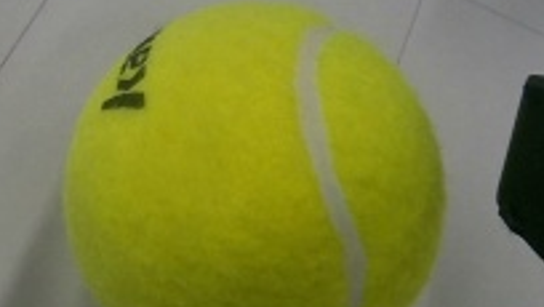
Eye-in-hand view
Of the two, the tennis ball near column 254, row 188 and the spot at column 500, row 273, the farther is the spot at column 500, row 273.
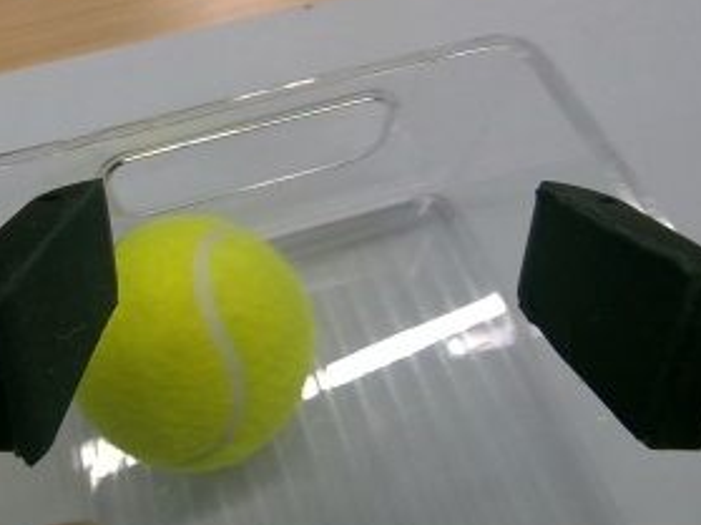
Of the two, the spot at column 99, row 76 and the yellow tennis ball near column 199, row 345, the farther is the spot at column 99, row 76.
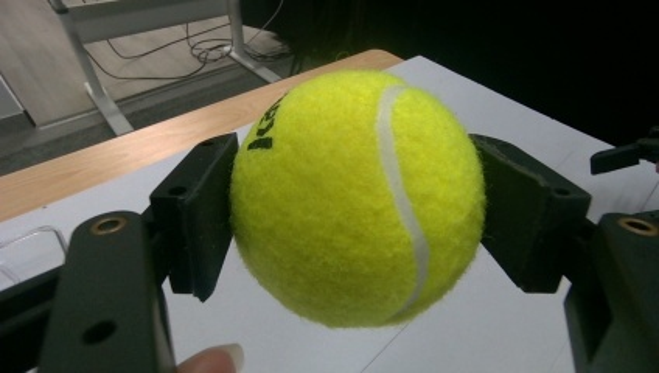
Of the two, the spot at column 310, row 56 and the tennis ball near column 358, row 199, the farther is the spot at column 310, row 56.
